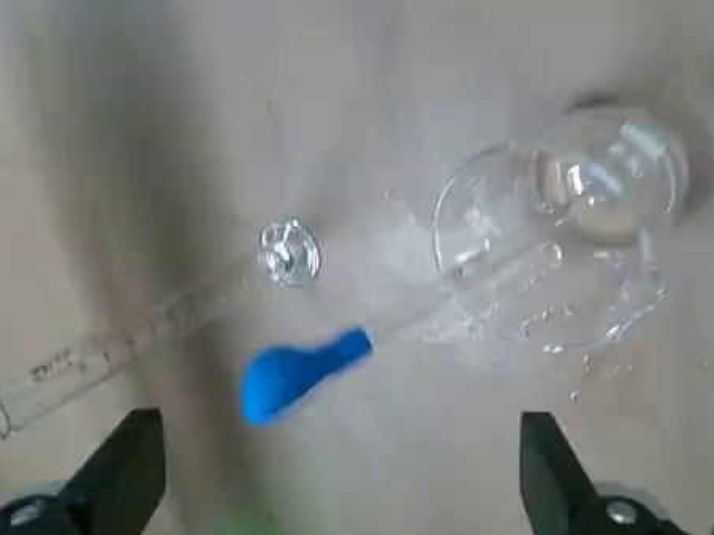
[request] Looking at the gripper, is the pipette at (x=296, y=375) off to its left or its right?
[reply] left
[request] how far in front of the tool tip is the pipette at (x=296, y=375), along the approach
(in mm)
[reply] roughly 118 mm
